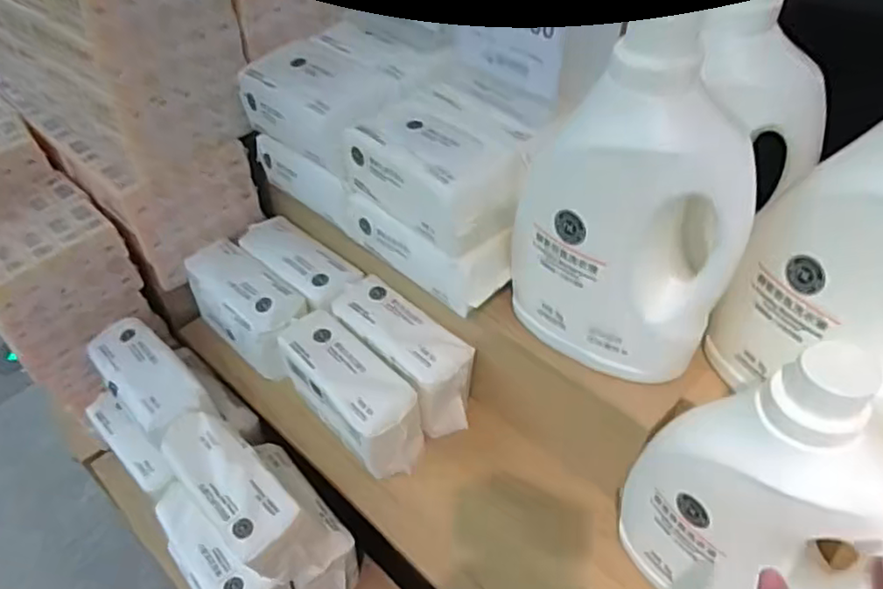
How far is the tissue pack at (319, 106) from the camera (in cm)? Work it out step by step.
Endpoints: (238, 77), (399, 92)
True size ≈ 19.2 cm
Size in pixels = √((399 − 238)² + (92 − 77)²) = 162 px
Focal length ≈ 640 px
Distance from the camera = focal length × true size ÷ size in pixels = 640 × 19.2 ÷ 162 = 75.9 cm
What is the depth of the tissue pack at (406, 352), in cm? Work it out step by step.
Endpoints: (354, 283), (466, 428)
True size ≈ 22.3 cm
Size in pixels = √((466 − 354)² + (428 − 283)²) = 183 px
Distance from the camera = focal length × true size ÷ size in pixels = 640 × 22.3 ÷ 183 = 78.0 cm
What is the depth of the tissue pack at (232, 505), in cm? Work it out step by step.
Endpoints: (170, 424), (290, 570)
True size ≈ 20.6 cm
Size in pixels = √((290 − 170)² + (570 − 424)²) = 189 px
Distance from the camera = focal length × true size ÷ size in pixels = 640 × 20.6 ÷ 189 = 69.8 cm
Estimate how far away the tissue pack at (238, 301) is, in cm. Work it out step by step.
Endpoints: (185, 267), (284, 364)
True size ≈ 18.1 cm
Size in pixels = √((284 − 185)² + (364 − 267)²) = 139 px
Distance from the camera = focal length × true size ÷ size in pixels = 640 × 18.1 ÷ 139 = 83.3 cm
